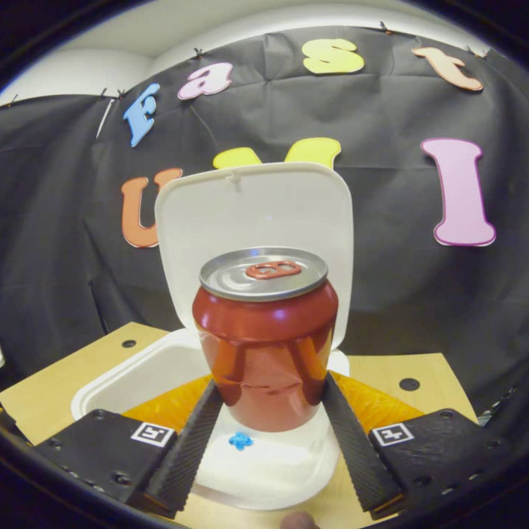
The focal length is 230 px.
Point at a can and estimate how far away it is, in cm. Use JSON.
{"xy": [264, 311], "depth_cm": 8.0}
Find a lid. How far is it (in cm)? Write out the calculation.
Pixel: (254, 274)
Edge pixels: (200, 279), (327, 269)
Size in the image = sqrt((327 - 200)^2 + (279 - 269)^2) = 127 px
Real size ≈ 5.1 cm
Distance from the camera = focal length * real size / size in the image = 230 * 5.1 / 127 = 9.2 cm
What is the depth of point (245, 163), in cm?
55.3
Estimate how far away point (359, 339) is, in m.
0.57
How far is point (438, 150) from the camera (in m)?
0.37
